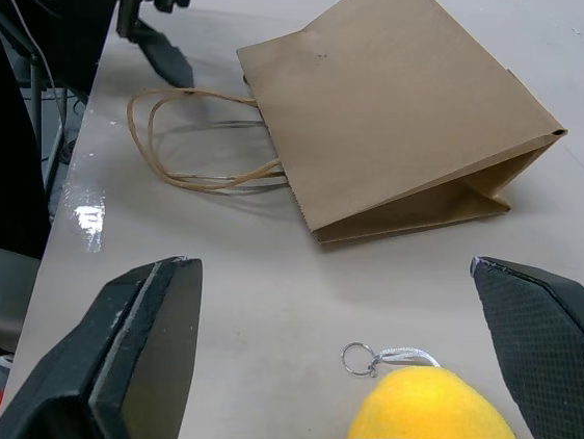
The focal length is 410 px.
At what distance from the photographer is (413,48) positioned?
0.274m

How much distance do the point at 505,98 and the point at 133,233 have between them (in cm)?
22.3

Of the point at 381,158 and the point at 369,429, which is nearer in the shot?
the point at 369,429

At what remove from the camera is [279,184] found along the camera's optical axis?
0.893 ft

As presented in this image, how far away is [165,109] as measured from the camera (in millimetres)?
319

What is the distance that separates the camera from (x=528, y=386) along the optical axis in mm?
79

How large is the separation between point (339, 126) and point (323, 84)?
46 mm

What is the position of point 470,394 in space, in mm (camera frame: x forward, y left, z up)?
(146, -65, -64)

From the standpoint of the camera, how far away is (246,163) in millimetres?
285

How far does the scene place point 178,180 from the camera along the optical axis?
0.870 feet

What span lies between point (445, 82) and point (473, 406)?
184 mm

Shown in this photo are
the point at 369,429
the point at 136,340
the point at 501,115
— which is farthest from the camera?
the point at 501,115

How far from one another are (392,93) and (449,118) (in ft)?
0.143

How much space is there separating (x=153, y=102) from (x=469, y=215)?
0.249m

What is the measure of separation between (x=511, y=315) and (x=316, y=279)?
0.459 ft

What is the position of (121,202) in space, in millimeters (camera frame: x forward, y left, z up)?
(251, 105, 10)

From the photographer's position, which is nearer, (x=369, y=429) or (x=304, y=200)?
(x=369, y=429)

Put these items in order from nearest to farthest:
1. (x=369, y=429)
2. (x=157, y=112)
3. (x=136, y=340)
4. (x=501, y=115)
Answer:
(x=136, y=340)
(x=369, y=429)
(x=501, y=115)
(x=157, y=112)

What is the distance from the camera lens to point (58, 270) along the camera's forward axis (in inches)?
8.58

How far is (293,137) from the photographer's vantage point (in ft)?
0.887

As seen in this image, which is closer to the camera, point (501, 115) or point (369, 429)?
point (369, 429)

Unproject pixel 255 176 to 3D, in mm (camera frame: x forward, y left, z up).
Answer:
(266, 24, 28)

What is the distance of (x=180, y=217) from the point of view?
24.5 cm
